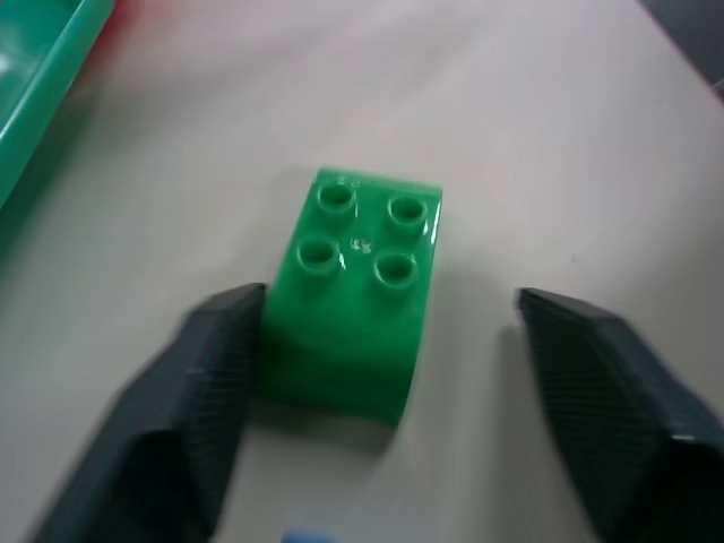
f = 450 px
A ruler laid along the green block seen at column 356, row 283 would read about five centimetres.
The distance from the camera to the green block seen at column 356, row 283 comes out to nine centimetres.
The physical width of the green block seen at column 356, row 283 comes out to three centimetres.
